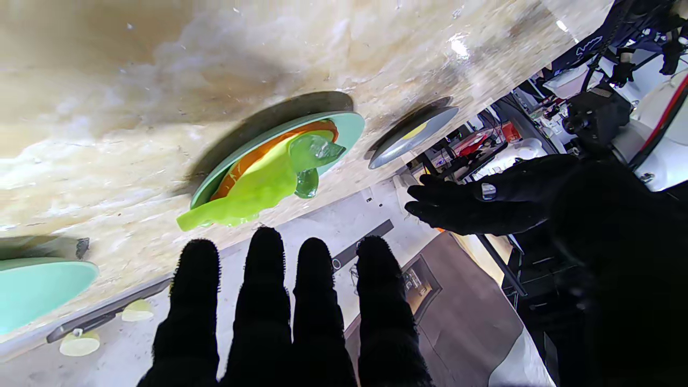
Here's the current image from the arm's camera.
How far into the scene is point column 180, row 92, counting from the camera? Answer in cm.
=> ~15.0 centimetres.
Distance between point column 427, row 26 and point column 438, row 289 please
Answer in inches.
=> ~37.4 inches.
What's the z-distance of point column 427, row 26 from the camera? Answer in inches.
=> ~8.8 inches.
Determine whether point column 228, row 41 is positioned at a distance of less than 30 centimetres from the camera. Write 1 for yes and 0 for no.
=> 1
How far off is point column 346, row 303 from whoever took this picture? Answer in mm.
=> ~770 millimetres.
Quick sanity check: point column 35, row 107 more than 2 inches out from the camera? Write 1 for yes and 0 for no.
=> 1
